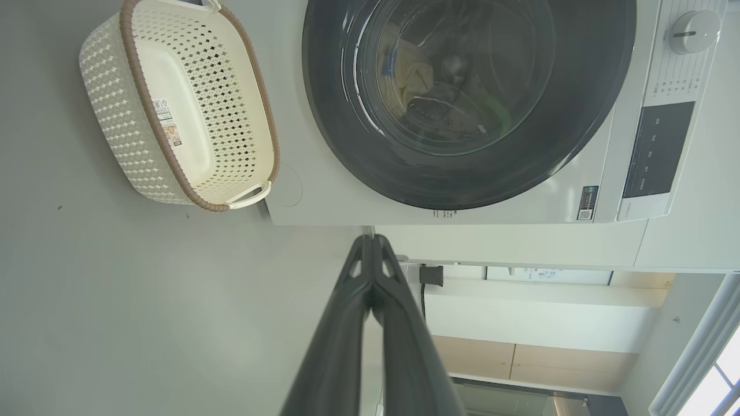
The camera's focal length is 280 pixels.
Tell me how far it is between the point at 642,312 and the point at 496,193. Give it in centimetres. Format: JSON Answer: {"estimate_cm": 392.9}
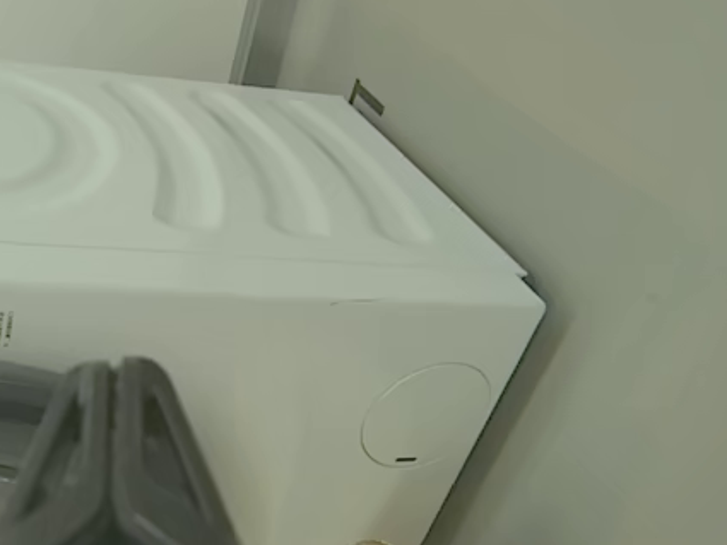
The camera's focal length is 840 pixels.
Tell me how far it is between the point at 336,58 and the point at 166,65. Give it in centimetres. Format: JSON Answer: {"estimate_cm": 21.9}
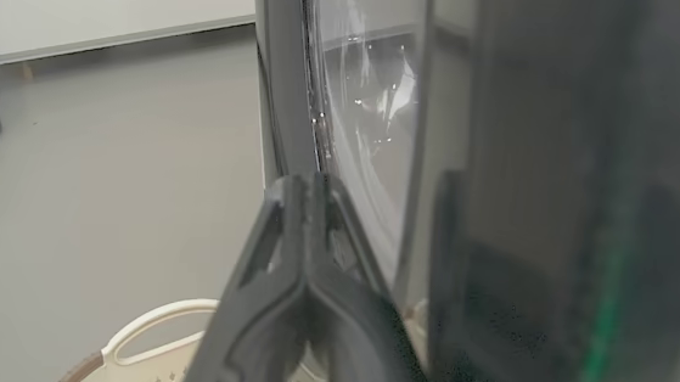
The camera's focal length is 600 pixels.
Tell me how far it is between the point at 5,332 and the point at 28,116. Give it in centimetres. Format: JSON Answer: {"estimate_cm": 48.1}
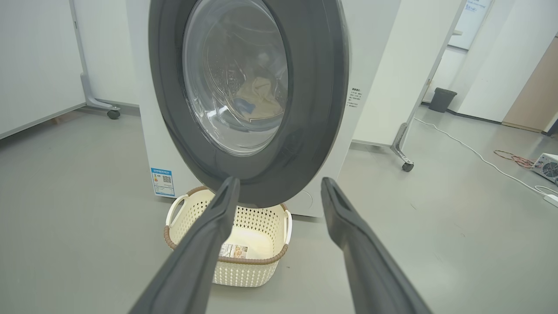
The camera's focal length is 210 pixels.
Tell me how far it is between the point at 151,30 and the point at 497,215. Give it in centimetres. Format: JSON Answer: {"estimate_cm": 148.4}
